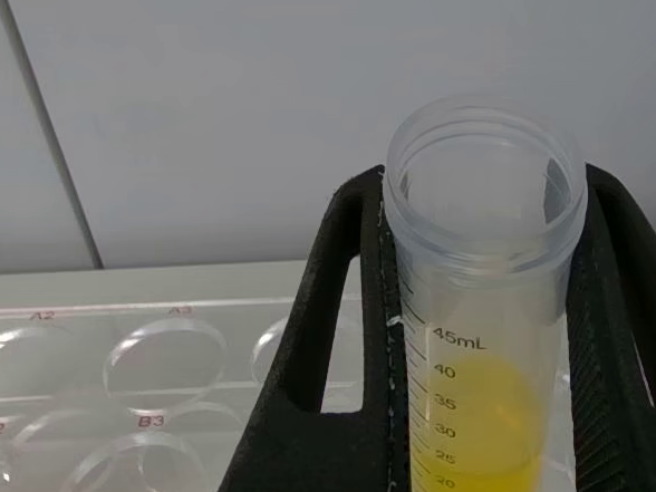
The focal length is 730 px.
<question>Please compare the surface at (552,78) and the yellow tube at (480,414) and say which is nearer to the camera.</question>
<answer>That's the yellow tube at (480,414).</answer>
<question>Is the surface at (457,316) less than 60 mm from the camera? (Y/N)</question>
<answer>N.</answer>
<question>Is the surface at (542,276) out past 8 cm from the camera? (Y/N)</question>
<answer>Y.</answer>
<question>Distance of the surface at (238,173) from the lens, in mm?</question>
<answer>About 313 mm.</answer>
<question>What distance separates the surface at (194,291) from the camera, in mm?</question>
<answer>311 mm from the camera.</answer>
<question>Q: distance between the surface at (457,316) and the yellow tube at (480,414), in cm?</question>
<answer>Around 2.3 cm.</answer>
